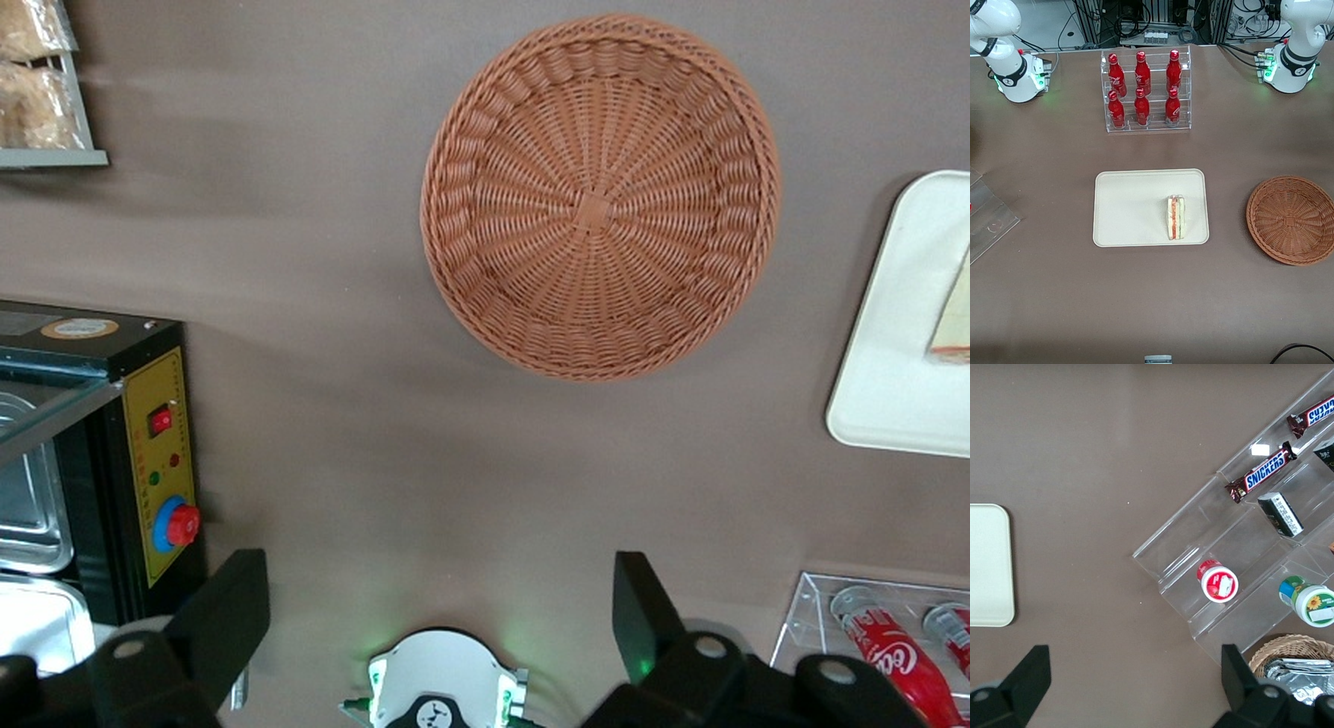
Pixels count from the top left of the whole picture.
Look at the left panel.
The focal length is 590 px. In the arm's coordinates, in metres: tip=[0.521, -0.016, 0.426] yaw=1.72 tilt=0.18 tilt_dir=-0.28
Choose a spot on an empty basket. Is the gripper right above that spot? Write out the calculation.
Empty basket: at (599, 193)
Going straight down, the gripper lands at: (506, 283)
Offset right in the image ≈ 0.082 m
Offset up in the image ≈ 0.081 m
Image right, in the arm's axes = (cos(yaw), sin(yaw)) = (cos(1.72), sin(1.72)) = (-0.149, 0.989)
Image up, in the arm's axes = (-sin(yaw), cos(yaw)) = (-0.989, -0.149)
Move = offset right × image right + offset up × image up = 0.082 × (-0.149, 0.989) + 0.081 × (-0.989, -0.149) = (-0.092, 0.069) m
Goal = tip + move = (0.521, -0.016) + (-0.092, 0.069) = (0.429, 0.053) m
Distance to move = √((-0.092)² + 0.069²) = 0.115 m
Lined up (within 0.02 m)? 0.115 ≥ 0.02, so no
